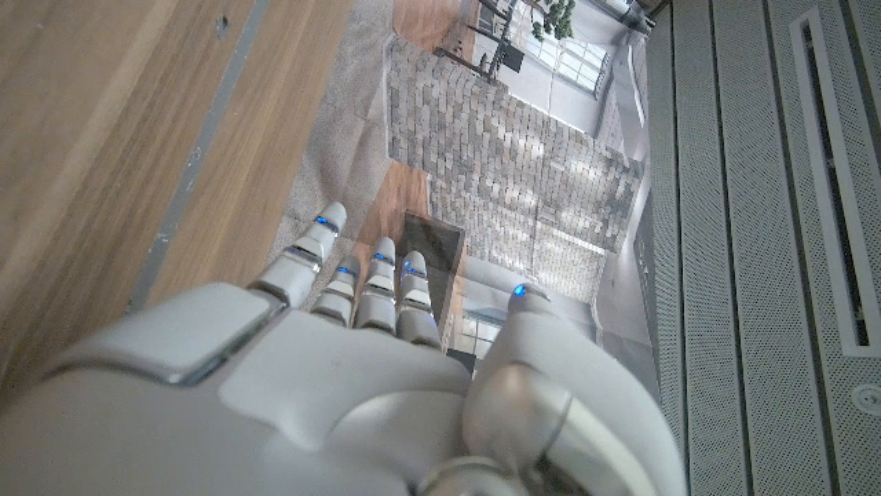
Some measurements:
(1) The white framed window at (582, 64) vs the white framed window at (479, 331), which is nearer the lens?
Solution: white framed window at (479, 331)
